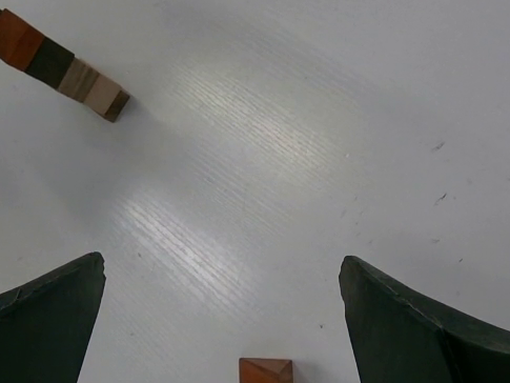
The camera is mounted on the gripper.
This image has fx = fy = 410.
Input: If the reddish-brown block located at column 265, row 378 were turned to face the dark brown block located at column 51, row 64, would it be facing to the left or right in the photo? Answer in JSON.
Output: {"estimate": "left"}
Input: To reach the reddish-brown block located at column 265, row 378 starting at the dark brown block located at column 51, row 64, which would be the wrong way to move in the image, left or right? Answer in JSON.
Output: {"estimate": "left"}
